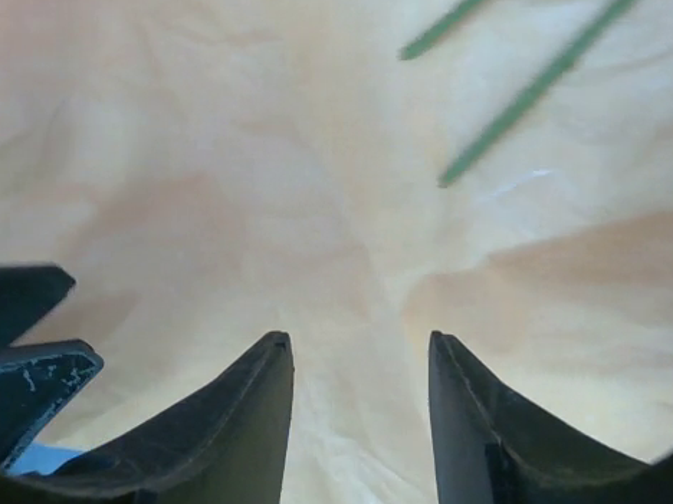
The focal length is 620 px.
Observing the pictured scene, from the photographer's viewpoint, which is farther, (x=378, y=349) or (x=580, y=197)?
(x=378, y=349)

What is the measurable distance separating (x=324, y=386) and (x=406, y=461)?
0.06 m

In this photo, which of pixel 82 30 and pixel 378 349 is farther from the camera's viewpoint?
pixel 82 30

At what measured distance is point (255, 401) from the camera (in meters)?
0.10

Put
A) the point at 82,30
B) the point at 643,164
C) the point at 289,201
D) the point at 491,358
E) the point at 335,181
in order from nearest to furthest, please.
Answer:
the point at 643,164 → the point at 491,358 → the point at 335,181 → the point at 289,201 → the point at 82,30

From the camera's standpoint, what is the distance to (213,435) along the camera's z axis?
85mm

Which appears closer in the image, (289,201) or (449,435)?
(449,435)

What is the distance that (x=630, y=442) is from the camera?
0.710 ft

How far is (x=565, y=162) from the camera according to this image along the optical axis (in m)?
0.21

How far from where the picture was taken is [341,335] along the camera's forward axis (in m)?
0.30

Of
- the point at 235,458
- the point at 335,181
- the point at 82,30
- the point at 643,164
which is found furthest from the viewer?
the point at 82,30

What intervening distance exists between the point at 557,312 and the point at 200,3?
22.3cm

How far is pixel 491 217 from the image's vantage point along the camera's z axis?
9.08 inches

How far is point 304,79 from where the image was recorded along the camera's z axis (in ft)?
0.91

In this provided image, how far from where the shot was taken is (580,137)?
0.20m

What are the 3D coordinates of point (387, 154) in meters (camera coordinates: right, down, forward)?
(0.021, -0.040, 0.255)

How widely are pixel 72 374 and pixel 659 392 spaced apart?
0.637 ft

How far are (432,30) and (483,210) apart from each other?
6.9 cm

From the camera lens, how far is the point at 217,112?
12.61 inches

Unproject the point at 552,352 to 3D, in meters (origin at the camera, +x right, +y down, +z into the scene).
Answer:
(0.082, 0.038, 0.228)

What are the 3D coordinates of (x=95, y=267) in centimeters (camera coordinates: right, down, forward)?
(-15.7, 1.1, 41.0)

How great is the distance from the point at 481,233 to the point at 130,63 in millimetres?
236

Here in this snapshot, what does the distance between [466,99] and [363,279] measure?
3.75 inches
